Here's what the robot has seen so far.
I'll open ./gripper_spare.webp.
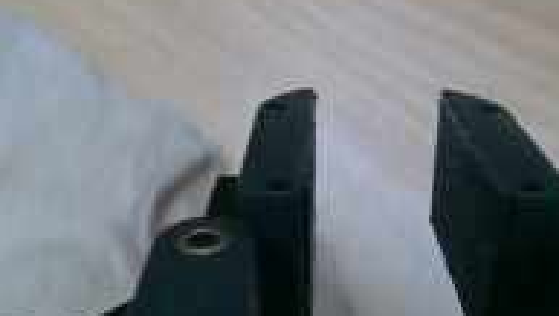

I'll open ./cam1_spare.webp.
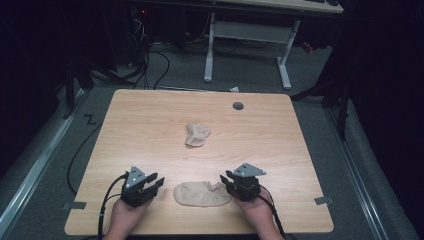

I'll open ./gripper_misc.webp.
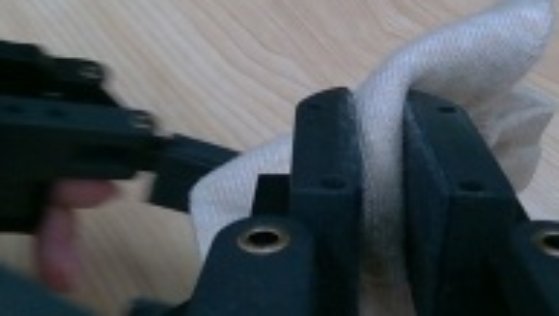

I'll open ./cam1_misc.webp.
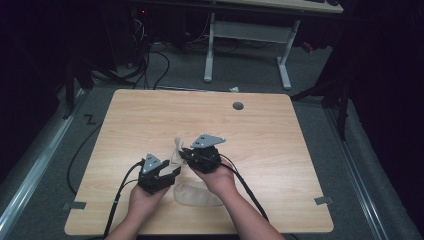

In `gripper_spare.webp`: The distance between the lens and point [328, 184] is 16.1 centimeters.
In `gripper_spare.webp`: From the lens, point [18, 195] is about 16.7 centimeters away.
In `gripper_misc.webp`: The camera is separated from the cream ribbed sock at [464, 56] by 11.5 centimeters.
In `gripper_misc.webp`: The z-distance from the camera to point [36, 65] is 17.3 centimeters.
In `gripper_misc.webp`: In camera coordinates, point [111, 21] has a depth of 32.8 centimeters.
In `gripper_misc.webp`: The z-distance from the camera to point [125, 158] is 17.4 centimeters.
